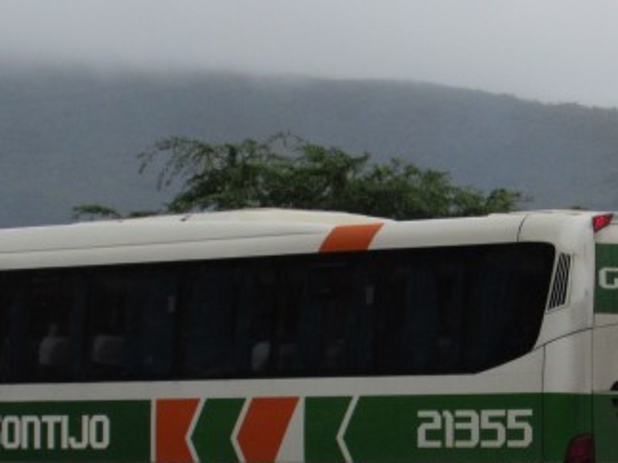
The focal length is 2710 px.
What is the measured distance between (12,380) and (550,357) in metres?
6.98

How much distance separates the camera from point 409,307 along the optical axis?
74.9 feet

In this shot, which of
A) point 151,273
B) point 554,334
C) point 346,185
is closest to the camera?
point 554,334

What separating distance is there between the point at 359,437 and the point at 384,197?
3912 centimetres

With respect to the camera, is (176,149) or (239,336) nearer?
(239,336)

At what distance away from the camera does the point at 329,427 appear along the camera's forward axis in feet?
76.9

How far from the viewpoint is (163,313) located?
25.1m

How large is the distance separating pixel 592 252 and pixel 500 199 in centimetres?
4321

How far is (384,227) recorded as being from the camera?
23479 millimetres

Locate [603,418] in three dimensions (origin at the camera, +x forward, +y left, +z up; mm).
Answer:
(21534, -2343, -1486)

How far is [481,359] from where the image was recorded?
2208 centimetres

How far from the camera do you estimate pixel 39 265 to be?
2651 centimetres

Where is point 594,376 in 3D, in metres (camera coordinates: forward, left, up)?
(21.46, -2.26, -1.15)

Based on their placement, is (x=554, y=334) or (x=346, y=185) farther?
(x=346, y=185)

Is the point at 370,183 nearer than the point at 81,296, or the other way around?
the point at 81,296

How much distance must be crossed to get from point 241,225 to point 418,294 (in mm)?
2528

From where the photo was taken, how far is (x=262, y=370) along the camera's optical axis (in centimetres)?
2413

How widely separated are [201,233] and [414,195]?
1451 inches

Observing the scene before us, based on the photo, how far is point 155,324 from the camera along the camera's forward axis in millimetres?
25203

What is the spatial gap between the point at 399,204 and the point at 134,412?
121 feet

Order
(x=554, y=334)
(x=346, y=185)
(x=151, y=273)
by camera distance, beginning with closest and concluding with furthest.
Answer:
(x=554, y=334) → (x=151, y=273) → (x=346, y=185)

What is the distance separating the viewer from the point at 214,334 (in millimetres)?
24608

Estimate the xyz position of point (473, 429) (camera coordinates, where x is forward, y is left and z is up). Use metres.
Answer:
(22.11, -1.35, -1.62)
